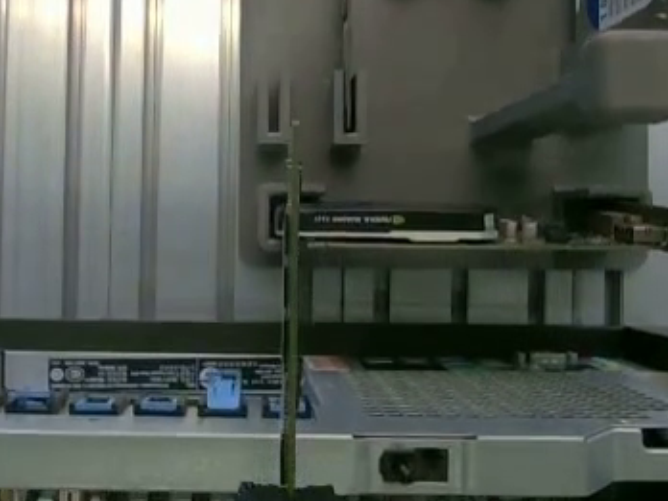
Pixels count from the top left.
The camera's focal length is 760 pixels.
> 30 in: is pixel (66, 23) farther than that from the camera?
no
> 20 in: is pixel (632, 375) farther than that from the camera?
no
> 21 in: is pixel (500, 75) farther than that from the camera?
no
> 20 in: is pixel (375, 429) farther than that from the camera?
no
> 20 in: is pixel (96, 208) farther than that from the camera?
no
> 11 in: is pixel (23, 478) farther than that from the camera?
no
